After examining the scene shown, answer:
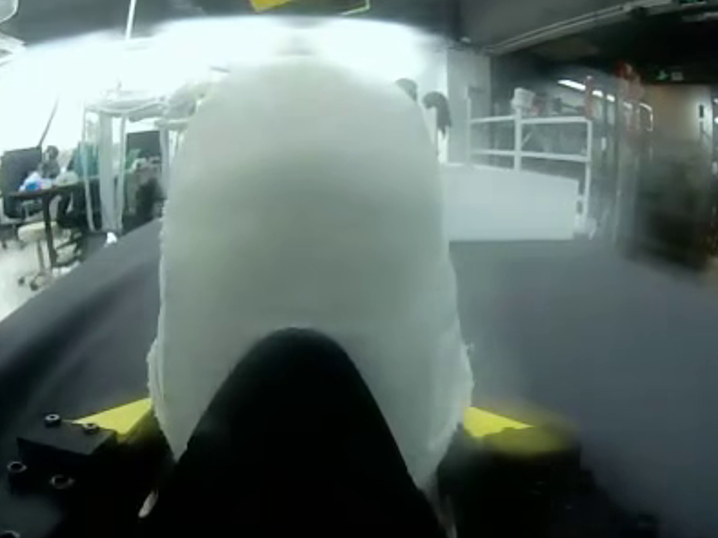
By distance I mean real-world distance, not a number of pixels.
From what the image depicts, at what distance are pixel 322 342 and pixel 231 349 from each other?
0.017m

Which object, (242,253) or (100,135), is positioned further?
(100,135)

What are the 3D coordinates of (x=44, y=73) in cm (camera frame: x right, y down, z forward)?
(-381.8, -248.6, 311.0)

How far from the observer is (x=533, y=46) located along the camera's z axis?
4.075 m

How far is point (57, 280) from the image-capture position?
268 millimetres

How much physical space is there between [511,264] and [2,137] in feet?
18.623

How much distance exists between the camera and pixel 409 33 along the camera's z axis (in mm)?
4534

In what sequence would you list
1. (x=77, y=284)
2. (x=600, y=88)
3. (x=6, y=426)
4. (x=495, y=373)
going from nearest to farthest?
(x=6, y=426)
(x=495, y=373)
(x=77, y=284)
(x=600, y=88)

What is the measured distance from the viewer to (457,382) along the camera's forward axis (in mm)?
91

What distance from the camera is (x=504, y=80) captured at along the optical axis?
478.2 cm

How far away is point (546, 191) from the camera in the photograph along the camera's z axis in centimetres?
53.0

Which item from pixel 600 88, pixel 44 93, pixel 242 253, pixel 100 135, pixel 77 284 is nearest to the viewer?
pixel 242 253

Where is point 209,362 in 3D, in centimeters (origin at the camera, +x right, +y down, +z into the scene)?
(-2.8, 1.8, 6.8)

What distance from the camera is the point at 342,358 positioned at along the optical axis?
67 mm

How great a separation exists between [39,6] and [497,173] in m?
5.466

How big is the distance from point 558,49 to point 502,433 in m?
5.308

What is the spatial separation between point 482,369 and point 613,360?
9.5cm

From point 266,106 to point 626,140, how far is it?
378.9 cm

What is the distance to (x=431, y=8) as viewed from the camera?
4443 millimetres

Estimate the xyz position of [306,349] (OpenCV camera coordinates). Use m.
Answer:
(-0.009, 0.014, 0.065)

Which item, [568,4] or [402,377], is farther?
[568,4]

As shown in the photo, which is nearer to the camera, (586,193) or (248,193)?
(248,193)

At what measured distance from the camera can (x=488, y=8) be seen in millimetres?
3954
